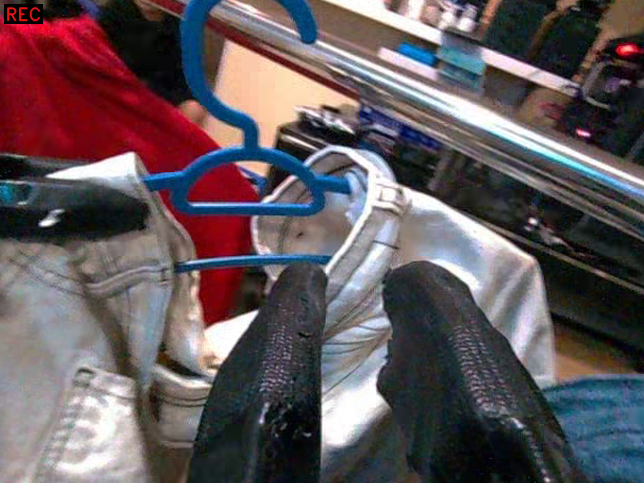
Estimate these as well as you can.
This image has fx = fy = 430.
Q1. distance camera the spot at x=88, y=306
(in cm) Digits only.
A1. 23.3

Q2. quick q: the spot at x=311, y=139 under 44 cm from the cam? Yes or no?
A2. No.

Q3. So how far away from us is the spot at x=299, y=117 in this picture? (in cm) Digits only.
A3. 100.4

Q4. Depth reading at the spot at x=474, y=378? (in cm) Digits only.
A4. 6.2

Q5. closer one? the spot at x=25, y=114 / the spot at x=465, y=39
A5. spot at x=25, y=114

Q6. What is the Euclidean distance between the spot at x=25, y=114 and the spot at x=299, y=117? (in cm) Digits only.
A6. 71.8

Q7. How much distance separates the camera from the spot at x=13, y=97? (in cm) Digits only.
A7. 33.2

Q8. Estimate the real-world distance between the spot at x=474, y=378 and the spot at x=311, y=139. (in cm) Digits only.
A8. 90.4

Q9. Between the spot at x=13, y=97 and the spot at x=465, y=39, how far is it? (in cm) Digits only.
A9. 113.3

